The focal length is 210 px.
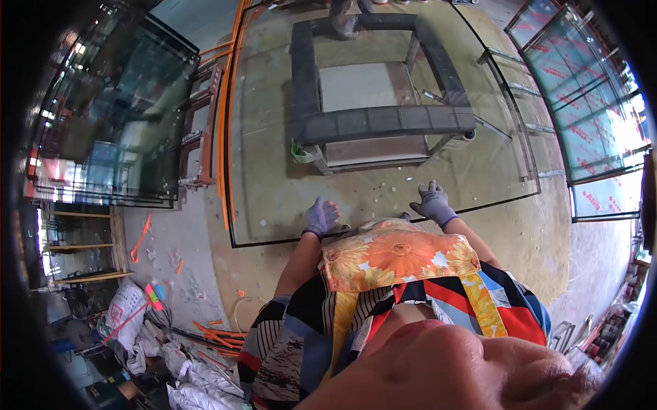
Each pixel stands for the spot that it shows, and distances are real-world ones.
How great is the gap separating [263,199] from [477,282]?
141.4 cm

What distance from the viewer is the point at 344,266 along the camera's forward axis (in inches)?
9.65

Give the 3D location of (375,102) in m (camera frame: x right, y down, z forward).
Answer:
(0.227, -0.592, 1.129)

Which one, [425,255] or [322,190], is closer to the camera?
[425,255]

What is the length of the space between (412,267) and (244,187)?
4.725ft

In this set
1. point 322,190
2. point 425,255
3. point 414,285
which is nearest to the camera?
point 414,285

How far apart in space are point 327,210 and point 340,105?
79.8cm

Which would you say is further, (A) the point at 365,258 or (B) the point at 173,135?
(B) the point at 173,135

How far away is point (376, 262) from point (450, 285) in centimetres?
9.4

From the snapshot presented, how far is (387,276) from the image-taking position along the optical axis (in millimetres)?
221

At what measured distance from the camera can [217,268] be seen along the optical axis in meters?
1.418

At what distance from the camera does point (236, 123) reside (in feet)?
4.867

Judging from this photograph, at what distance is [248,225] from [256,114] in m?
0.863

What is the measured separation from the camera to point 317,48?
1.410 metres

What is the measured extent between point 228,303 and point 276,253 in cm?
60.8

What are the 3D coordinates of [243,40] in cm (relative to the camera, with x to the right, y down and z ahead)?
(-96.6, -167.6, 152.0)

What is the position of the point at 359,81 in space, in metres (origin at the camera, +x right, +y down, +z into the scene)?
(0.139, -0.742, 1.129)

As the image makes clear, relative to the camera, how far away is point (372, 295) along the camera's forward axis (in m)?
0.227

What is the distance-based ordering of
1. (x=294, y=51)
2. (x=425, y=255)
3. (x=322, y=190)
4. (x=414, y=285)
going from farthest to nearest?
(x=322, y=190) > (x=294, y=51) > (x=425, y=255) > (x=414, y=285)

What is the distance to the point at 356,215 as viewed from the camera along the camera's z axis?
52.93 inches

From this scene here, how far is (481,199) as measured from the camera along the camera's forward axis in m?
1.212

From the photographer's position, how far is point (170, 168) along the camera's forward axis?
57.84 inches
